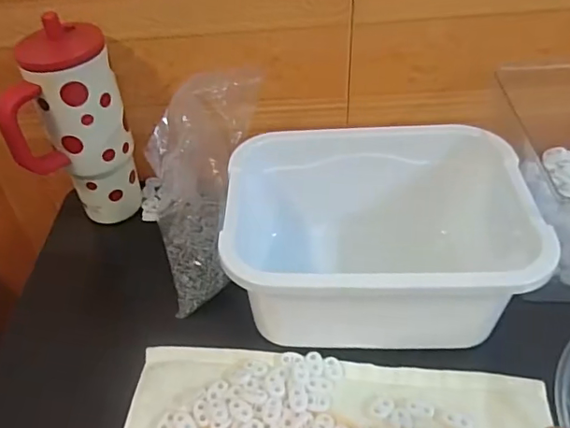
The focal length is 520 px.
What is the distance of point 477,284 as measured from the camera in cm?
40.5

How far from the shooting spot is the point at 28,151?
1.626 feet

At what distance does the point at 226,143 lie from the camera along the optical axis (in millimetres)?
513

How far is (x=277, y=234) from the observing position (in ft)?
1.873

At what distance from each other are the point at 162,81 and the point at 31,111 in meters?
0.148

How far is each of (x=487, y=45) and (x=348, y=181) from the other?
19.1 cm

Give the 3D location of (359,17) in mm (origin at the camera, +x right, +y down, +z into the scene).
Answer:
(73, -197, 535)

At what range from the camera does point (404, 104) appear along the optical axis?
604 mm

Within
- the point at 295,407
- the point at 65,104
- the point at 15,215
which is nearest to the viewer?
the point at 295,407

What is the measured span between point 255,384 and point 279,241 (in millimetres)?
170

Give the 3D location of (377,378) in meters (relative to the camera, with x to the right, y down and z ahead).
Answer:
(0.078, 0.140, 0.458)

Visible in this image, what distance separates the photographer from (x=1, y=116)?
0.460 meters

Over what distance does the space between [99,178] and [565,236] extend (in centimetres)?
48.6

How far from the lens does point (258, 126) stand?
0.594m

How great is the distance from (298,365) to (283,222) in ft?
0.533

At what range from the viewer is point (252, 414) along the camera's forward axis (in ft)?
1.400

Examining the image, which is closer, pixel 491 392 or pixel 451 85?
pixel 491 392

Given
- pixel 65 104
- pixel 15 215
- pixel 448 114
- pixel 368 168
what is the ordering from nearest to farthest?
pixel 65 104
pixel 368 168
pixel 448 114
pixel 15 215

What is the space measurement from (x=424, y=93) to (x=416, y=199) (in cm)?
12.8

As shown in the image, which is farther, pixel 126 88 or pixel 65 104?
pixel 126 88

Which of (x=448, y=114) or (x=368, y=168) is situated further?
(x=448, y=114)

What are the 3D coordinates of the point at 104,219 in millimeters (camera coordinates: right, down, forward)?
(-217, 6, 608)

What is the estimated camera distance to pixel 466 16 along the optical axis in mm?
528
